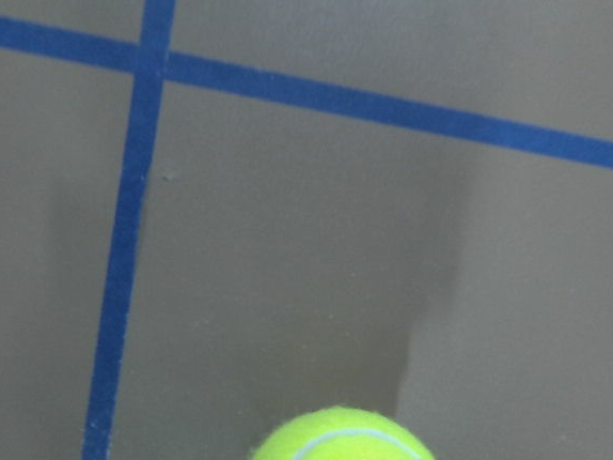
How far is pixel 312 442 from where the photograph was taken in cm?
13.5

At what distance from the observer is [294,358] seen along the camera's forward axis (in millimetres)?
191

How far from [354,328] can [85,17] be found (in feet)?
0.482

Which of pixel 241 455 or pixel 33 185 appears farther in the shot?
pixel 241 455

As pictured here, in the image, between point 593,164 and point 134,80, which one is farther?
point 593,164

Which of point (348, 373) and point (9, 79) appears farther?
point (348, 373)

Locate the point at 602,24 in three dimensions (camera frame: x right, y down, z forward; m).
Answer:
(0.111, -0.077, 0.184)

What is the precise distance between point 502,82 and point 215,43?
106 millimetres

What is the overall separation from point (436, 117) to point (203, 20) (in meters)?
0.090

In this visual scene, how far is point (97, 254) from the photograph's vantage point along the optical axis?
7.01 inches

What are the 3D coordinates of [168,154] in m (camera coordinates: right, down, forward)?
(-0.049, -0.027, 0.175)

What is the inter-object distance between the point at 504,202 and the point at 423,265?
0.040m

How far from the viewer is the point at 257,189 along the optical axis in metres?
0.180

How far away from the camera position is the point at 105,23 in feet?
0.547

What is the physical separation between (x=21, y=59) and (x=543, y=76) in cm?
18.6

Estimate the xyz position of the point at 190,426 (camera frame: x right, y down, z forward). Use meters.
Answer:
(-0.045, 0.076, 0.191)

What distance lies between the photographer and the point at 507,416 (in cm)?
20.4

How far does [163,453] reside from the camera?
19.1 centimetres

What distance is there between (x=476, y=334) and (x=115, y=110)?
0.160 meters

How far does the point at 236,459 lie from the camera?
0.194 metres

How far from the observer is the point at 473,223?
0.191 metres
